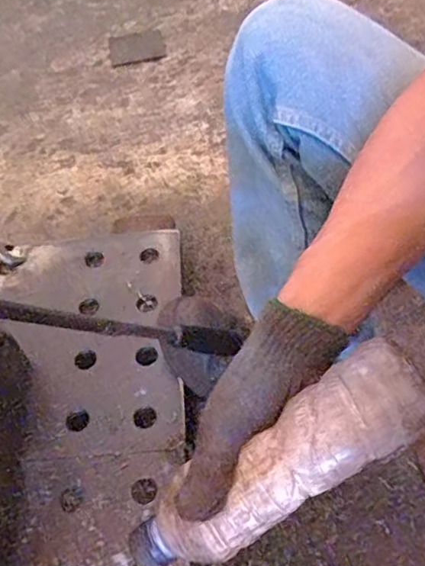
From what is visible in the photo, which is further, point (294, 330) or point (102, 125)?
point (102, 125)

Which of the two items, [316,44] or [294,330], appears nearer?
[294,330]

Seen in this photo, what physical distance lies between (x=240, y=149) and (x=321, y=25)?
13.0 centimetres

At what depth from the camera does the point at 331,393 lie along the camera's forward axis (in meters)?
0.330

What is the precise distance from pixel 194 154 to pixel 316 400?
0.737m

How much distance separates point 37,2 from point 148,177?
72.5 cm

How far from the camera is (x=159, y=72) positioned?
1.155 m

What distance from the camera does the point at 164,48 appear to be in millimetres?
1203

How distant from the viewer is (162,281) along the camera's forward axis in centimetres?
71.8

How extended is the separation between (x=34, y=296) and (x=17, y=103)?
60.9 cm

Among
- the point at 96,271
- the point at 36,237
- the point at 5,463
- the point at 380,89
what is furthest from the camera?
the point at 36,237

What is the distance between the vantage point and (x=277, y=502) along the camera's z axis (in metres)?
0.327

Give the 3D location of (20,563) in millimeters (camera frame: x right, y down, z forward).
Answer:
(-182, 265, 526)

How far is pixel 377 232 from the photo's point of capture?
380 mm

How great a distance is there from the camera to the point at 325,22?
0.433m

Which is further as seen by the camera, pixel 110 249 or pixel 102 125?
pixel 102 125

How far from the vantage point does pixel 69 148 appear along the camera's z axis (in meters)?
1.025

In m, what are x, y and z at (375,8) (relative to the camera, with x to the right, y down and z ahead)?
(0.377, -0.636, 1.272)

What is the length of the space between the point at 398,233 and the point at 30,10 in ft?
4.230

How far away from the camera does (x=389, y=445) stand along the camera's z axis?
323mm

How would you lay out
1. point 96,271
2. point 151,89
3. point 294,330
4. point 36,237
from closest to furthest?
point 294,330 → point 96,271 → point 36,237 → point 151,89

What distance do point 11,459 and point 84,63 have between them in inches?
35.86

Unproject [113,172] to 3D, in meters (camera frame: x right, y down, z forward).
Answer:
(-0.179, -0.199, 0.985)
